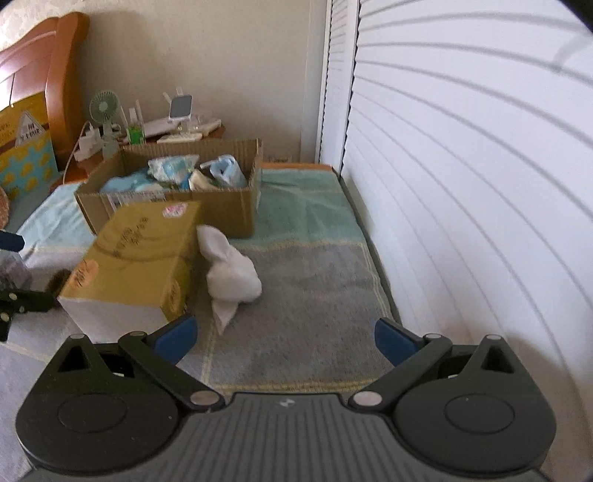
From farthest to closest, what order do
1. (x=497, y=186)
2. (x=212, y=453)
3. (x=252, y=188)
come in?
(x=252, y=188), (x=497, y=186), (x=212, y=453)

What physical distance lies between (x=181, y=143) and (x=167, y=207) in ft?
0.54

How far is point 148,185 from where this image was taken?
0.30 metres

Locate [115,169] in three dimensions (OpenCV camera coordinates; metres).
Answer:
(-0.256, -0.128, 0.340)

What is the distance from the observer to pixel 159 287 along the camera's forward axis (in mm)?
169

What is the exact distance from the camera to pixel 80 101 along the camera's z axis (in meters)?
0.66

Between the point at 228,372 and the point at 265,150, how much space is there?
915mm

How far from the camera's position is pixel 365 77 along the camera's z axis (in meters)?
0.30

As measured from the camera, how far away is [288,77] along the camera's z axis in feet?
2.58

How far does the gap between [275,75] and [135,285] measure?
874mm

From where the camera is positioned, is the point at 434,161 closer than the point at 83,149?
Yes

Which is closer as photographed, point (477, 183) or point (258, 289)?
point (477, 183)

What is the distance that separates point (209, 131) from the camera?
766 mm

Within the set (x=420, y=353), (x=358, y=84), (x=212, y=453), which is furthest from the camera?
(x=358, y=84)

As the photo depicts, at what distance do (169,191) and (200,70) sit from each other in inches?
30.07

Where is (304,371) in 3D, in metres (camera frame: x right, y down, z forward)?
(0.013, 0.084, 0.186)

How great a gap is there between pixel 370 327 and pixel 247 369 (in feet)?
0.34

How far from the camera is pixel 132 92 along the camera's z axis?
75.7cm

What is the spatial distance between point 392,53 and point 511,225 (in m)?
0.22

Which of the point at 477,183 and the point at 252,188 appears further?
the point at 252,188

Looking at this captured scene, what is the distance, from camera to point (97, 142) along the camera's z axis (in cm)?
70.2

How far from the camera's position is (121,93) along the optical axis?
0.75 m

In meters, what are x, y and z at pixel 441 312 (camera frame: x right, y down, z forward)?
(0.109, 0.040, 0.170)
